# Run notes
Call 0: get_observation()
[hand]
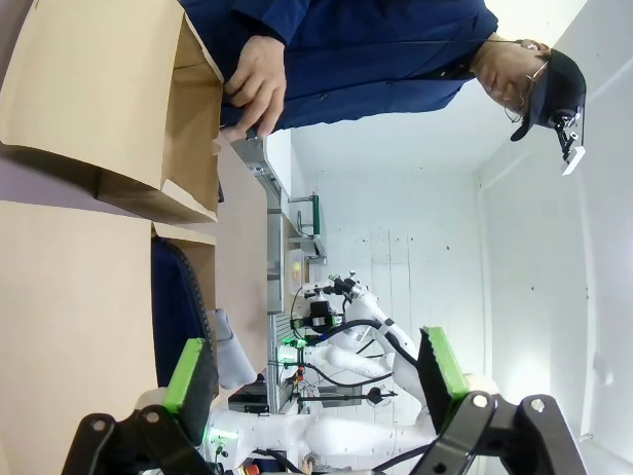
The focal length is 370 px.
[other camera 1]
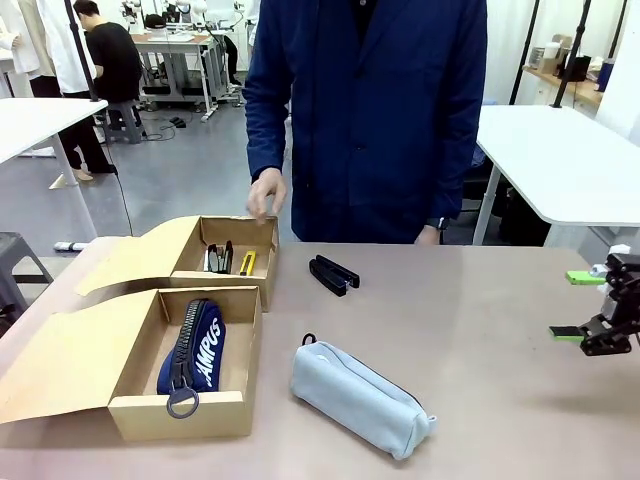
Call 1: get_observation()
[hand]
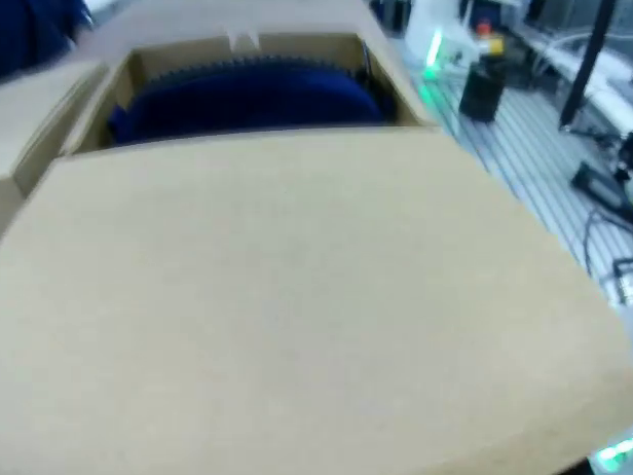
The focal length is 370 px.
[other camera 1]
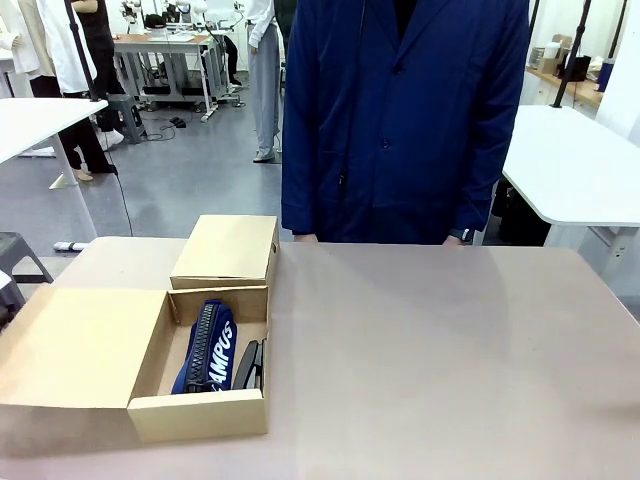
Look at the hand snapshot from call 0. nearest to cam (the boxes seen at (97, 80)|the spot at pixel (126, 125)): the boxes seen at (97, 80)
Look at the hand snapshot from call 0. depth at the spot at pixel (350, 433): 89.1 cm
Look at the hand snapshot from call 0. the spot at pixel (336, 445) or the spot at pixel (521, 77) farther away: the spot at pixel (336, 445)
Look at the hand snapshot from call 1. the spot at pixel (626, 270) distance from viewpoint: 43.3 cm
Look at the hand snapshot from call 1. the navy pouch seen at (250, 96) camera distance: 23.9 cm
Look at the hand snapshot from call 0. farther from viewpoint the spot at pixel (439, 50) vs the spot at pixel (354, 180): the spot at pixel (354, 180)
